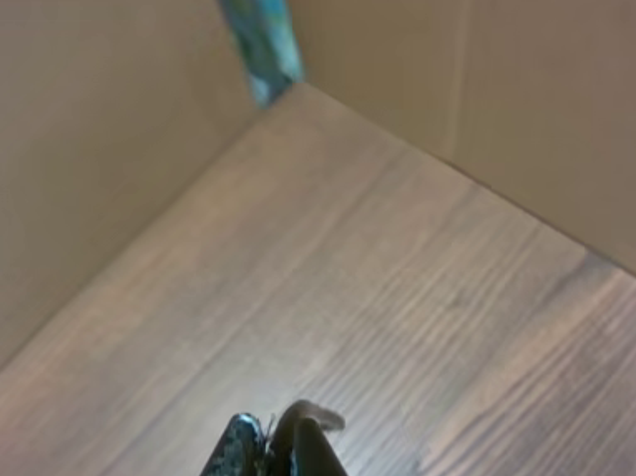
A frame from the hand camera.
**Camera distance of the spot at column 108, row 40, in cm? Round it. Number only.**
44

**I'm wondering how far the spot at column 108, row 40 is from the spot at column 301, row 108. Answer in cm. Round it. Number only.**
26

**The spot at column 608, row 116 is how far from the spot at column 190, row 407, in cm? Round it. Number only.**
43

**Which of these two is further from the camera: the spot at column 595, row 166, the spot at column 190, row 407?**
spot at column 190, row 407

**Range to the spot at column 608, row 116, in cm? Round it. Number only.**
38

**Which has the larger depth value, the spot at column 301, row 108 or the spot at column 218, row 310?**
spot at column 301, row 108

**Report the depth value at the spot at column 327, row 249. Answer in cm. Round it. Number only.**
56

